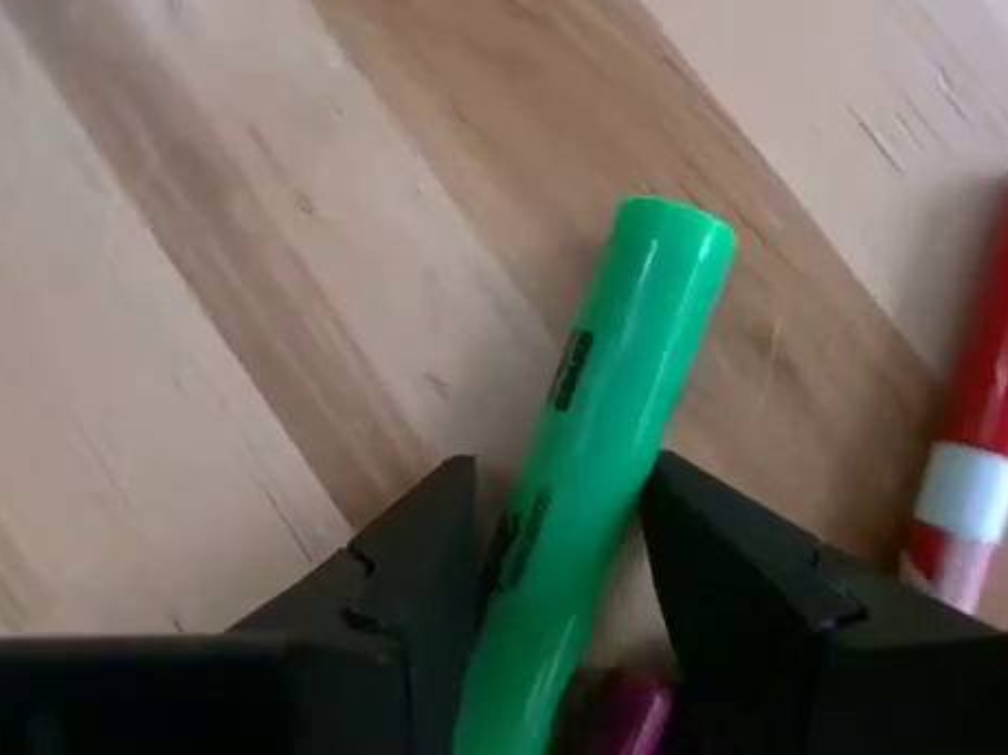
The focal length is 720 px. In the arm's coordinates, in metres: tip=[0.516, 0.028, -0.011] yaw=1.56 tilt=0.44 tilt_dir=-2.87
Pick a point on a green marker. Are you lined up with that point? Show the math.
Green marker: pixel (602, 440)
Spot straight below the gripper: (570, 482)
Offset right in the picture ≈ 0.005 m
Offset up in the picture ≈ 0.008 m
Picture right, in the arm's axes = (cos(yaw), sin(yaw)) = (cos(1.56), sin(1.56)) = (0.011, 1.000)
Picture up, in the arm's axes = (-sin(yaw), cos(yaw)) = (-1.000, 0.011)
Move = offset right × picture right + offset up × picture up = 0.005 × (0.011, 1.000) + 0.008 × (-1.000, 0.011) = (-0.008, 0.005) m
Target = tip + move = (0.516, 0.028) + (-0.008, 0.005) = (0.508, 0.033) m
Distance to move = √((-0.008)² + 0.005²) = 0.009 m
Lined up (within 0.02 m)? 0.009 < 0.02, so yes
